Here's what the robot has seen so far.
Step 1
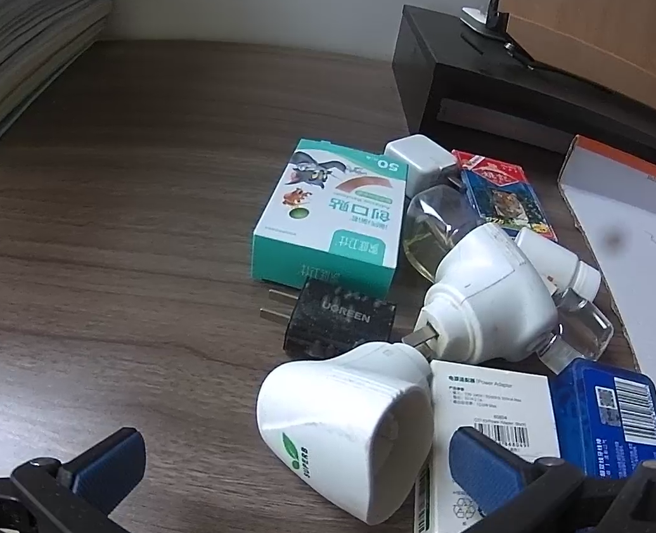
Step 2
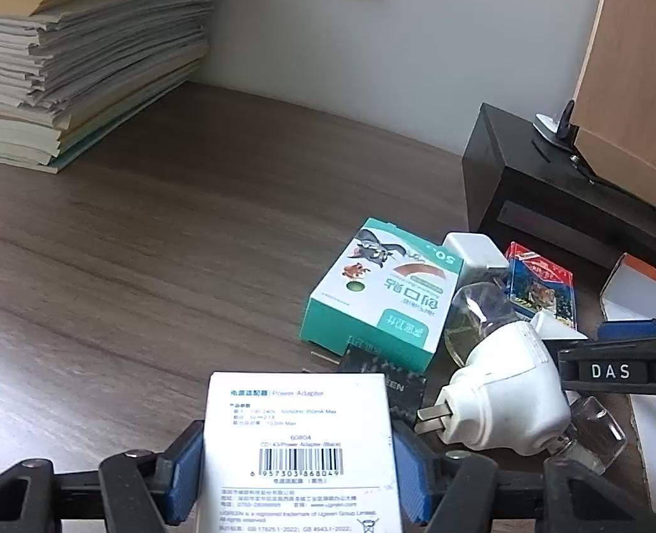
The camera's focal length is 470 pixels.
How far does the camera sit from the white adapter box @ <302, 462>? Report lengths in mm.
roughly 125 mm
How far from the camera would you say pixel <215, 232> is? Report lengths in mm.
roughly 318 mm
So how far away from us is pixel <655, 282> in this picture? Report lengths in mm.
roughly 353 mm
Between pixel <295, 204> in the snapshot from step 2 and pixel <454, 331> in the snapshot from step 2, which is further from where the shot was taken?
pixel <295, 204> in the snapshot from step 2
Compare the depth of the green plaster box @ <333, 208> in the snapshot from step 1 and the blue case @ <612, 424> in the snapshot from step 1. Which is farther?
the green plaster box
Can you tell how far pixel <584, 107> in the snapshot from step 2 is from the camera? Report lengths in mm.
roughly 369 mm
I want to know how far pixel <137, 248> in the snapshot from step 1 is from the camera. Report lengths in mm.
roughly 248 mm
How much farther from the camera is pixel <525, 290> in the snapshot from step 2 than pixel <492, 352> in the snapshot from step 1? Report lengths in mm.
118 mm
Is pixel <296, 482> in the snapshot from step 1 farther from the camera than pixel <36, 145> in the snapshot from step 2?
no
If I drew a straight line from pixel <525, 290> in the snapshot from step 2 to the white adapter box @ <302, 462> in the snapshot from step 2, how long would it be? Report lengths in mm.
roughly 246 mm
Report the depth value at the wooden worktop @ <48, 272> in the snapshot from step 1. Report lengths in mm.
roughly 226 mm
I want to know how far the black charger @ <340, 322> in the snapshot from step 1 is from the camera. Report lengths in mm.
roughly 205 mm
